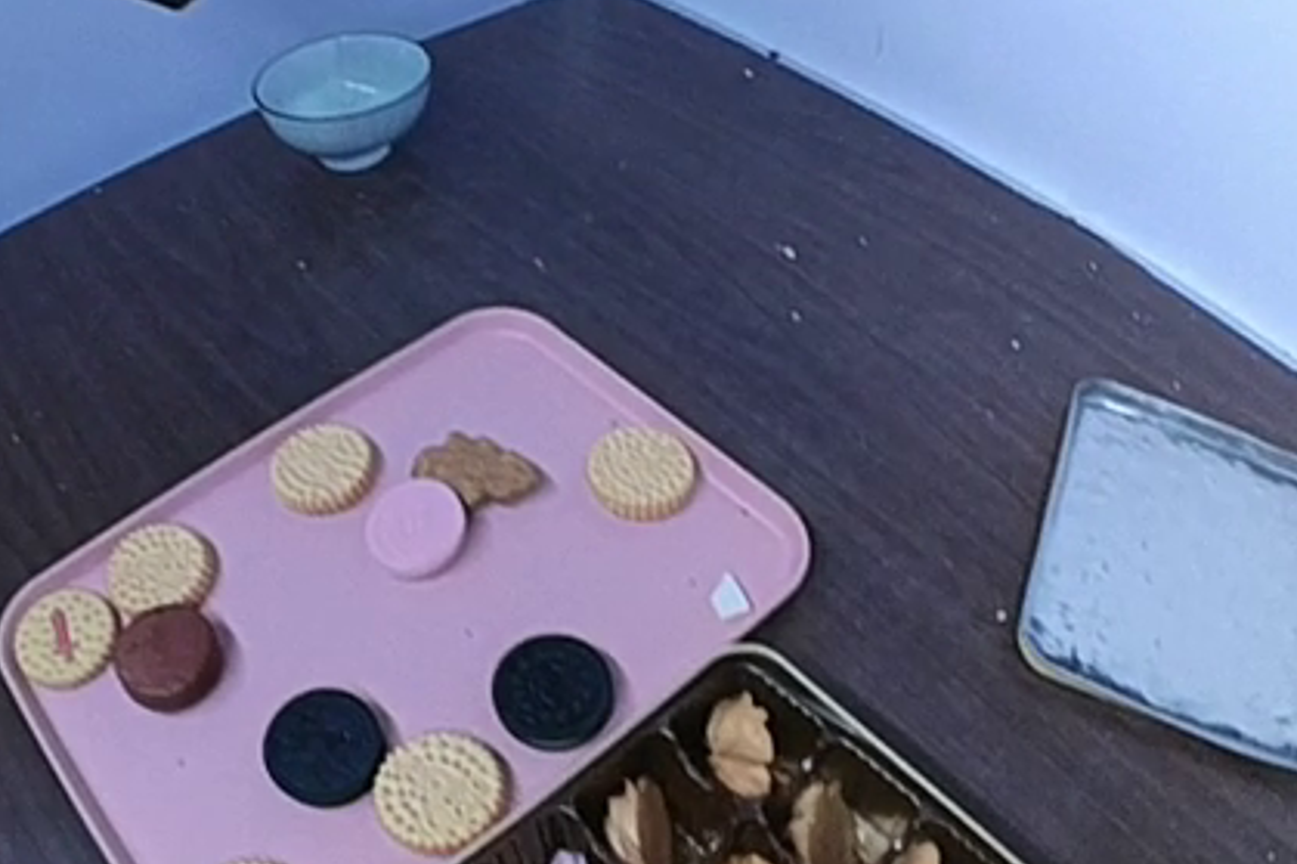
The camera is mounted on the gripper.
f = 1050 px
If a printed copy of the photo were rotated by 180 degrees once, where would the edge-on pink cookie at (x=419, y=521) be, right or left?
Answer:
Right.
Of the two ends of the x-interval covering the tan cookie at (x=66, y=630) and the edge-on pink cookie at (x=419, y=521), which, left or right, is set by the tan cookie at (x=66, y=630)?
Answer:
Left.
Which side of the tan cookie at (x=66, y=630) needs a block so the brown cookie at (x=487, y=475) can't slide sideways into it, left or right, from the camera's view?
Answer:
Right.
